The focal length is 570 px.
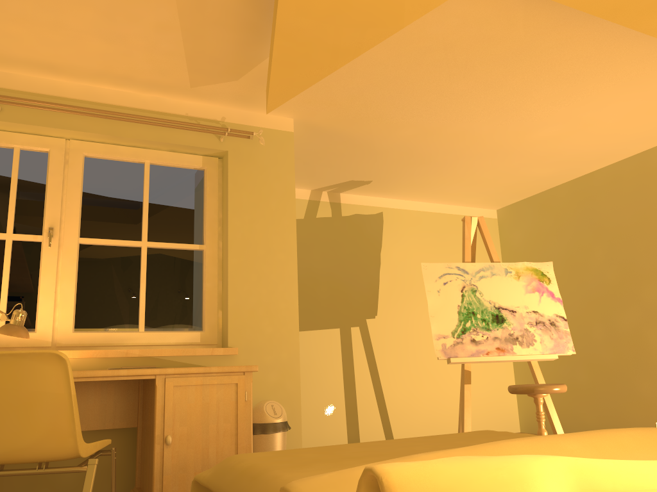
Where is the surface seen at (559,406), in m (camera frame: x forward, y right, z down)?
(5.45, 2.22, 1.54)

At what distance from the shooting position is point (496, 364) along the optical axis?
5952 mm

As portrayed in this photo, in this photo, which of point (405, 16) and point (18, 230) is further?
point (18, 230)

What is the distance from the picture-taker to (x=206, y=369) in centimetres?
263

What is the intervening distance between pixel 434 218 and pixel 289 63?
3553 millimetres

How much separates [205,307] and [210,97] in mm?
1325

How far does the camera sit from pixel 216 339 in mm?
3512

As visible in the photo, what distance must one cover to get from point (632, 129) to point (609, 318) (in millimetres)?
1680

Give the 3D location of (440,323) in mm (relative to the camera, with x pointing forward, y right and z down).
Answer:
(4004, 788, 549)

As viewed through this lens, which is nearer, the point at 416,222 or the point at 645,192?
the point at 645,192

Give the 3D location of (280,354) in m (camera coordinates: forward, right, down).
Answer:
(3.53, -0.30, 0.67)

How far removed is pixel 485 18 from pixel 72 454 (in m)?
2.69

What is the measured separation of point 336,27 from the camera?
251 cm

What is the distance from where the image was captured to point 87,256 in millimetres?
3328

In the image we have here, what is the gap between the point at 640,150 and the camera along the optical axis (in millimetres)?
4791

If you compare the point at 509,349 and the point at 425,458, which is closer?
the point at 425,458

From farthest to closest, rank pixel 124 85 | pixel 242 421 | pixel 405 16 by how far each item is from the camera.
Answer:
pixel 124 85, pixel 242 421, pixel 405 16

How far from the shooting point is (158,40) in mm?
2966

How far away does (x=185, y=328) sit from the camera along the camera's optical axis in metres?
3.47

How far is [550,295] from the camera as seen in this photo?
4245mm

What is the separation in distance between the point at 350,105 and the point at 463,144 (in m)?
1.19

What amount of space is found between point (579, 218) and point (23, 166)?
463 cm

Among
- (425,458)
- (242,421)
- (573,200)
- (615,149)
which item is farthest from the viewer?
(573,200)
